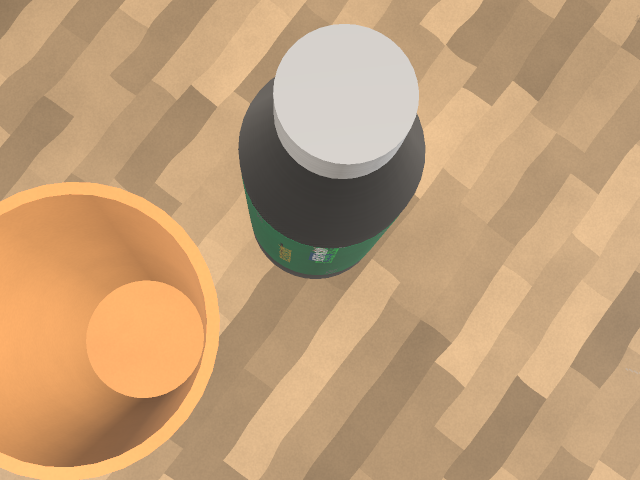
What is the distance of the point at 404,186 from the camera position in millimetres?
192

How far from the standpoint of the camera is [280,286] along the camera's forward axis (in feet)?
0.952

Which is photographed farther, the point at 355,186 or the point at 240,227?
the point at 240,227

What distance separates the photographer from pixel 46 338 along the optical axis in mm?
244

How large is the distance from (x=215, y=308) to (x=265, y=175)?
0.112 feet

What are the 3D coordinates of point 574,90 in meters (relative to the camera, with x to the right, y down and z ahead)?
(0.101, -0.059, 0.308)

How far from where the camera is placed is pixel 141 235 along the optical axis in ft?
0.702

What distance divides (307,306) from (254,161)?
0.359ft

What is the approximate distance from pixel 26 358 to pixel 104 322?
0.055 m

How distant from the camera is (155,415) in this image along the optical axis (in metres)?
0.222

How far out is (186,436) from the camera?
280 millimetres

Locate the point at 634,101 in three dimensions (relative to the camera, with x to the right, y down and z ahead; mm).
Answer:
(125, -55, 309)

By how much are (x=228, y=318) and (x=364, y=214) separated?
0.114 meters

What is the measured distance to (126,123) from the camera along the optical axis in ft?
0.972

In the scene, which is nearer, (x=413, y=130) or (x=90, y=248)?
(x=413, y=130)

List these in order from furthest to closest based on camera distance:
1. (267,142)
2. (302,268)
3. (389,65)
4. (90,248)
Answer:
(302,268) > (90,248) > (267,142) > (389,65)

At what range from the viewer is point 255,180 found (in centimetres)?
19.3

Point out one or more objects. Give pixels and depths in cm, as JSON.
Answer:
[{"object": "bottle", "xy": [331, 150], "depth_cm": 15.7}]
